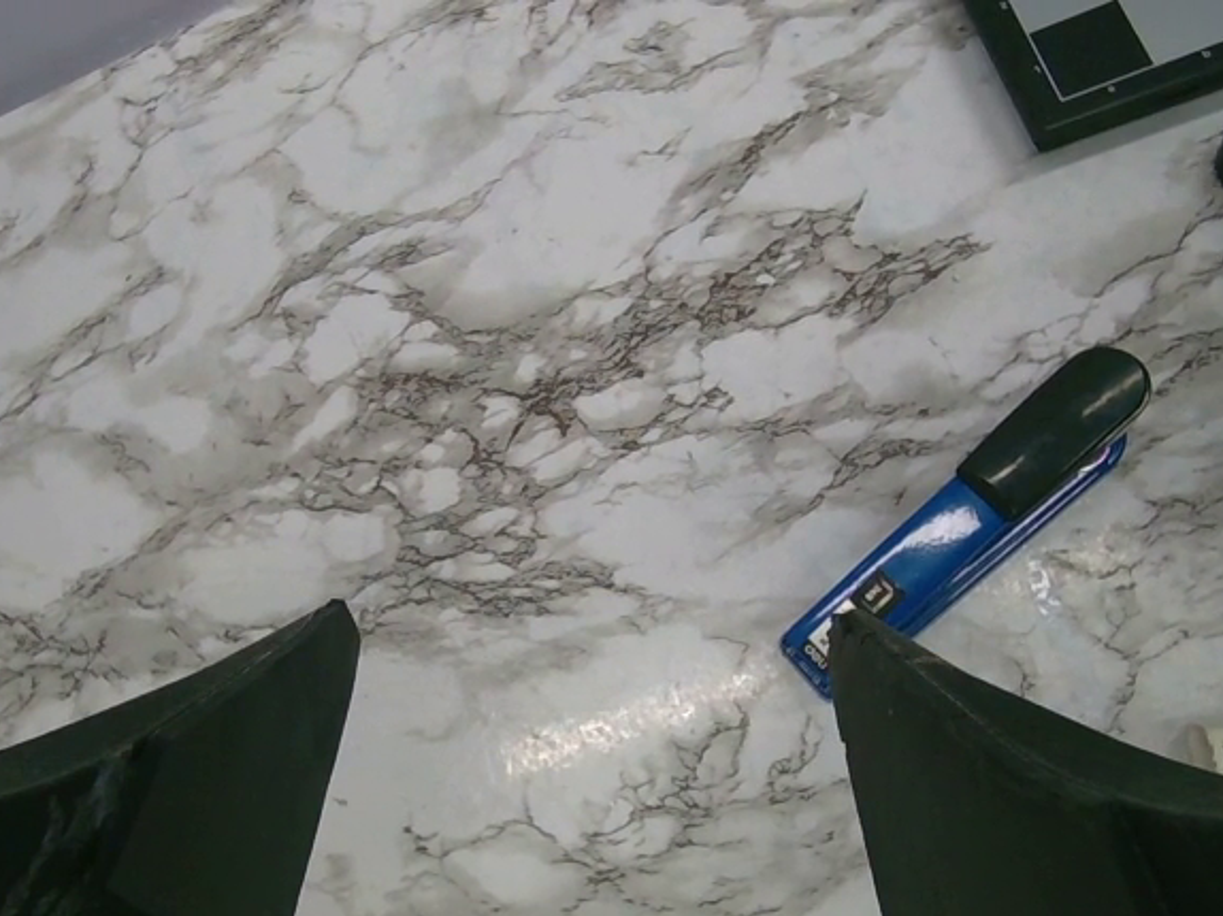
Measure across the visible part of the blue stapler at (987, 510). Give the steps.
Real size ≈ 14.6 cm
Edge pixels: (810, 682), (1140, 364)
Apparent size = √((1140 - 810)² + (682 - 364)²) = 458 px
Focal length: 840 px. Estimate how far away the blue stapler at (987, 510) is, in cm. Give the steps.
Distance from the camera = focal length × real size / apparent size = 840 × 14.6 / 458 = 26.8 cm
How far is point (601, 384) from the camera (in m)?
0.370
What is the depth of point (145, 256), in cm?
45.8
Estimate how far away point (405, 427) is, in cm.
38.9
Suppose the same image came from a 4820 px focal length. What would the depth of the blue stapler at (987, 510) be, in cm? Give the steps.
Distance from the camera = focal length × real size / apparent size = 4820 × 14.6 / 458 = 153.7 cm
